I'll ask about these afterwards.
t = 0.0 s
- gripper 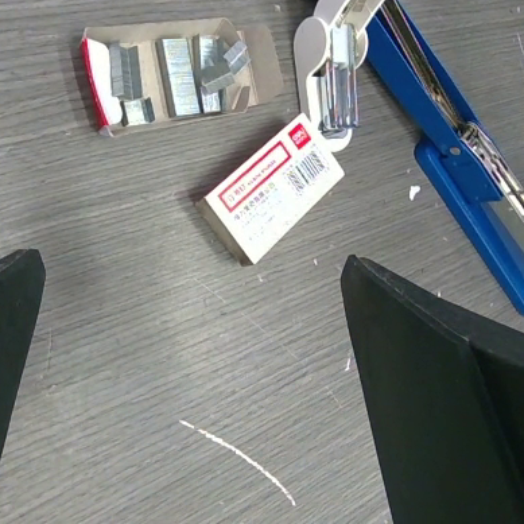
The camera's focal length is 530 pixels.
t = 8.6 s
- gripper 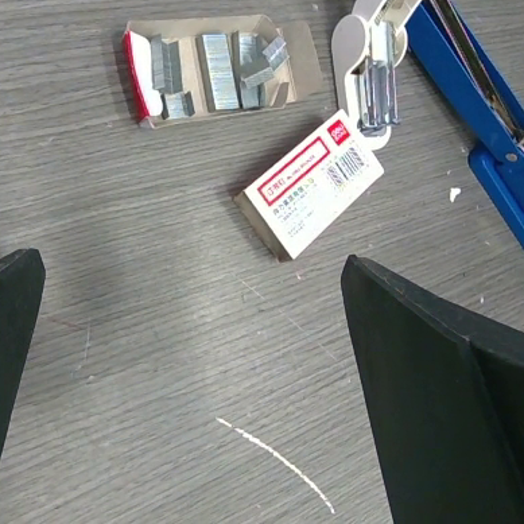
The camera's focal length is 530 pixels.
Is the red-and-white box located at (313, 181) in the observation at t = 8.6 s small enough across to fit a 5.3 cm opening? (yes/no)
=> Yes
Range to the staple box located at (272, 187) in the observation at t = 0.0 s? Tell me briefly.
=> Maybe 24.0 cm.
